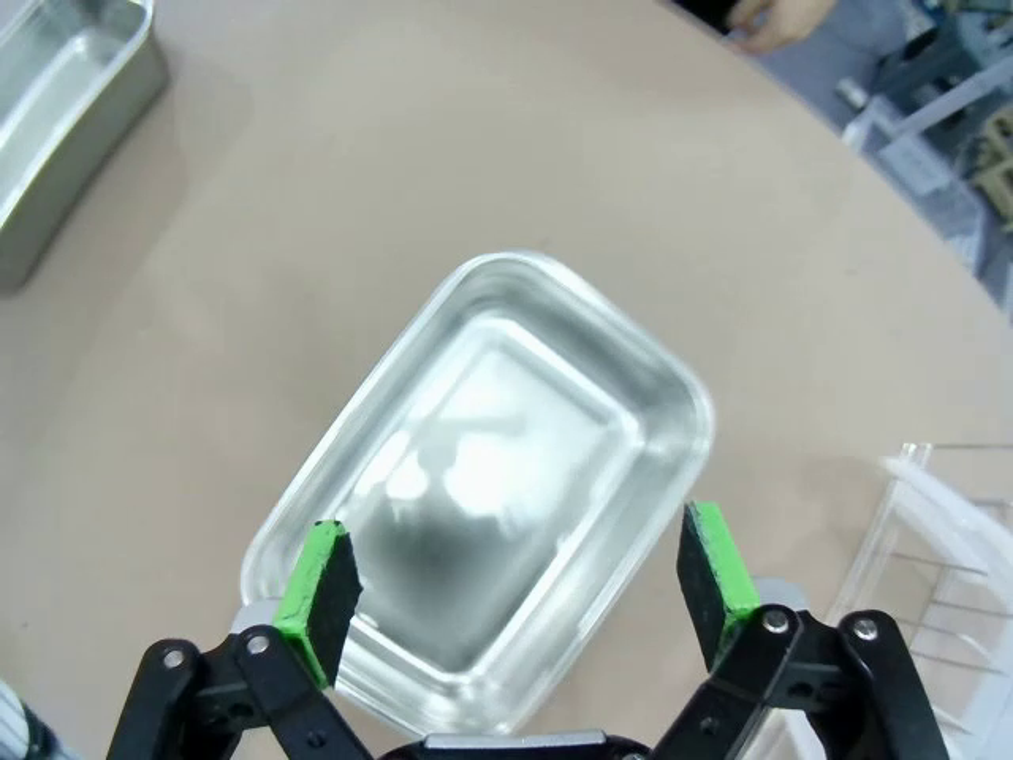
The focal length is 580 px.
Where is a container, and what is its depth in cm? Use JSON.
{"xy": [515, 455], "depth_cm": 27.1}
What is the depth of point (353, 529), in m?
0.26
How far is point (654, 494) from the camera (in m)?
0.25
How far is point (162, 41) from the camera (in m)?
0.27
